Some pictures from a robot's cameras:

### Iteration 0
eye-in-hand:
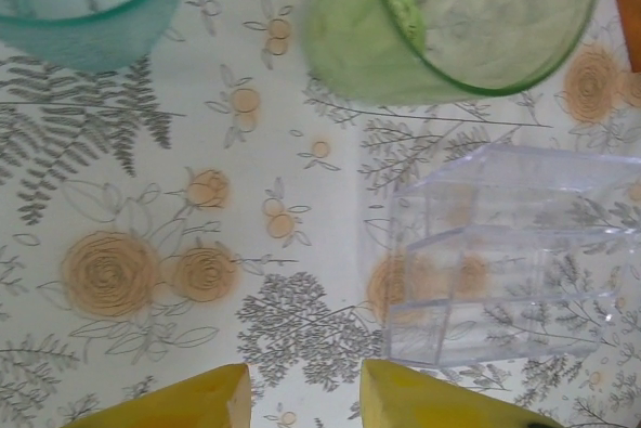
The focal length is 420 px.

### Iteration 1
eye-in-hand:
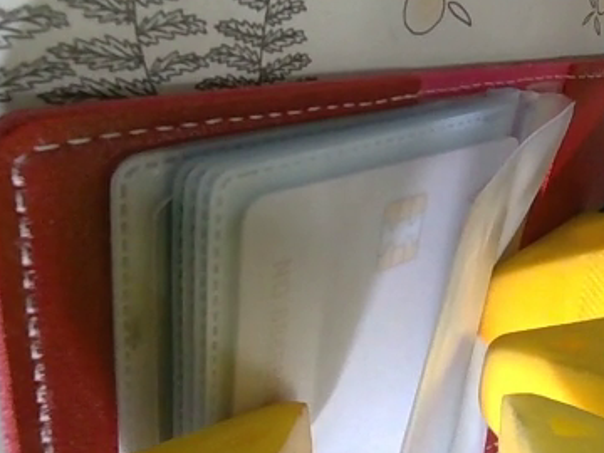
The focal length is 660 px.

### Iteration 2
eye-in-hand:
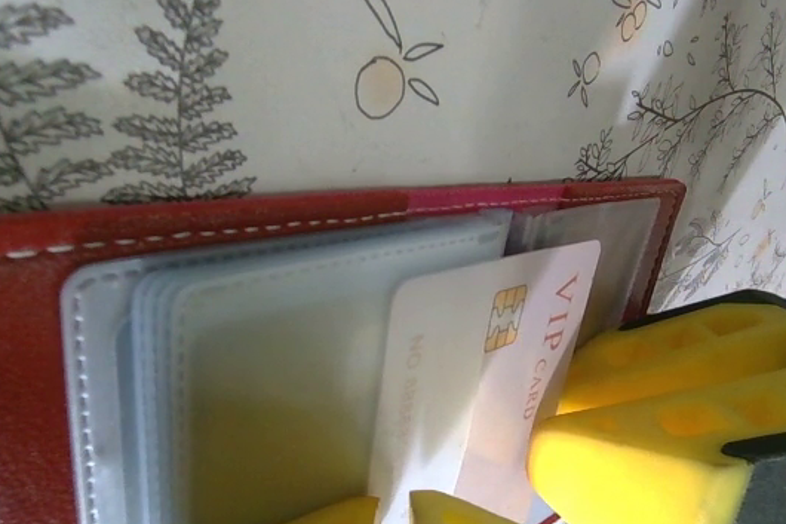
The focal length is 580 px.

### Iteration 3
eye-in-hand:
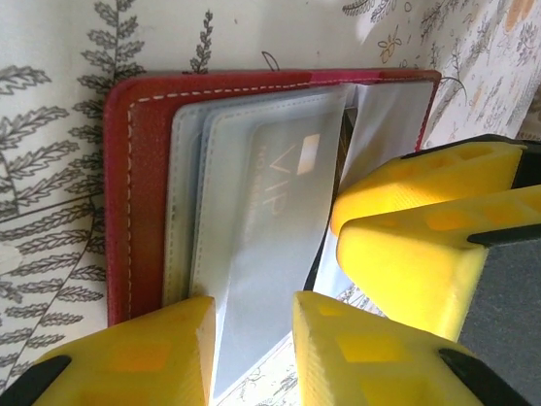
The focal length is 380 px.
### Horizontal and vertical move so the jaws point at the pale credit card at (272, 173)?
Shift it 0.5 centimeters to the right and 2.9 centimeters up.

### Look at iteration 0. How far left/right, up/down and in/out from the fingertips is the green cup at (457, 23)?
8.2 centimeters to the right, 7.3 centimeters up and 17.9 centimeters forward, gripper frame.

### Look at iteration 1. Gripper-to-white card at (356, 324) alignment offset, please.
Just 0.7 centimeters to the left and 1.2 centimeters up.

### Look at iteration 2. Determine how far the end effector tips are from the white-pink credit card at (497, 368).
roughly 3.6 centimeters

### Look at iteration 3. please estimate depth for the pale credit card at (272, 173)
The depth is 9.8 centimeters.

